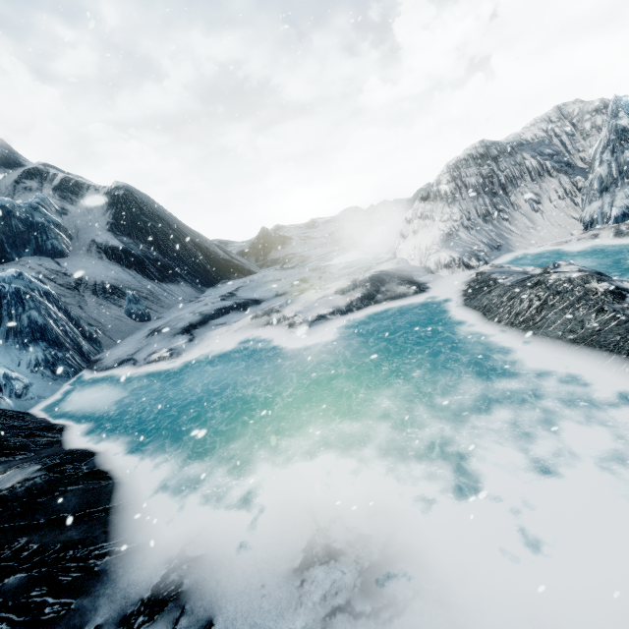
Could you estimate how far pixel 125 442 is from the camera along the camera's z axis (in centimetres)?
797

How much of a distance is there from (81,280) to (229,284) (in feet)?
32.4

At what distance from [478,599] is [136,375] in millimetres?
12562

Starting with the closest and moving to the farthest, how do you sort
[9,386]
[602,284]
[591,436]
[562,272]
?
[591,436] → [602,284] → [562,272] → [9,386]

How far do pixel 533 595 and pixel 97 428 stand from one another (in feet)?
34.3

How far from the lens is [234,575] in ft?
13.1

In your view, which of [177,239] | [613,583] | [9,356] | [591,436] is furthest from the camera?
[177,239]

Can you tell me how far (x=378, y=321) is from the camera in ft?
36.7

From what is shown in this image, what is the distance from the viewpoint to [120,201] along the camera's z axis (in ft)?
85.4

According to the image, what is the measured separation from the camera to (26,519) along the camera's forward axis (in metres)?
5.29

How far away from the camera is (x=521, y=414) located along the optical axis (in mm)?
5496

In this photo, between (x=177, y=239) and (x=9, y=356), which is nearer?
(x=9, y=356)

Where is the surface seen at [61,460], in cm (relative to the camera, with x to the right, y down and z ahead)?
(-565, 326, 702)

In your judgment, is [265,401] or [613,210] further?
[613,210]

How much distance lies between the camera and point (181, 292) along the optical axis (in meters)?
23.2

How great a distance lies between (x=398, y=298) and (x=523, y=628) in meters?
9.91

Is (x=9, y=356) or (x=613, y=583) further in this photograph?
(x=9, y=356)

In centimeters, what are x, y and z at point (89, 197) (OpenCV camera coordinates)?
(-2004, -1048, 2806)

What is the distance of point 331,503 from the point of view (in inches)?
184

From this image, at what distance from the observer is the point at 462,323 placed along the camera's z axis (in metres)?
9.12

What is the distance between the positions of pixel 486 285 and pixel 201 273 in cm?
2237

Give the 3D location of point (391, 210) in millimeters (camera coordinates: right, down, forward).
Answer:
(13109, -17618, 53438)

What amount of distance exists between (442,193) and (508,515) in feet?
52.7
